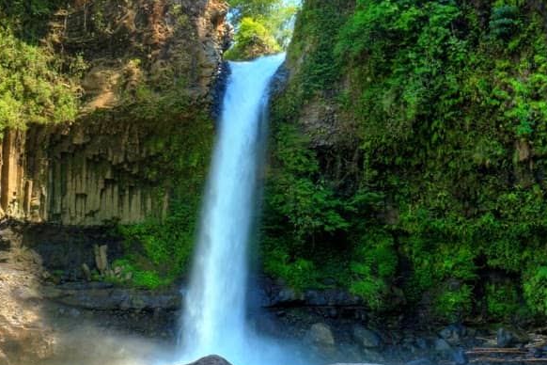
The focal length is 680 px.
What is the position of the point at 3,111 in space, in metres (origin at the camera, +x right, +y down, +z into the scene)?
(-7.18, -1.89, 17.56)

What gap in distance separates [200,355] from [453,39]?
10.0 meters

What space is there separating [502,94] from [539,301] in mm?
4995

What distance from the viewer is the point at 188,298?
18.0m

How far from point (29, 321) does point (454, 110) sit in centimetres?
1175

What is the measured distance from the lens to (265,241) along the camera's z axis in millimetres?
18912

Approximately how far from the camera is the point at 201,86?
18.9 m

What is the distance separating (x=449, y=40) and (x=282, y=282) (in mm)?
7563

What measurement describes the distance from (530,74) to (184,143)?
29.7ft

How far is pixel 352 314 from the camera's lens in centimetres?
1793

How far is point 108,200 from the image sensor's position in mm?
19010

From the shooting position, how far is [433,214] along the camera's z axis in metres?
17.9

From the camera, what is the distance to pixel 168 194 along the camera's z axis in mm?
19443

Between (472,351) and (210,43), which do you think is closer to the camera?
(472,351)

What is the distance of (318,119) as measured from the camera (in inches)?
748

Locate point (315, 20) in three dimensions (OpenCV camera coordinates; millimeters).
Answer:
(1211, -4772, 20196)

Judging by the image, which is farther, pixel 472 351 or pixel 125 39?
pixel 125 39

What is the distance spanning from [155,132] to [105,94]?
1742 mm

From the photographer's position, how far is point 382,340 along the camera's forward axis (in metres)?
17.4

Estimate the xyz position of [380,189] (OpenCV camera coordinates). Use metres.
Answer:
(2.83, 0.19, 18.48)
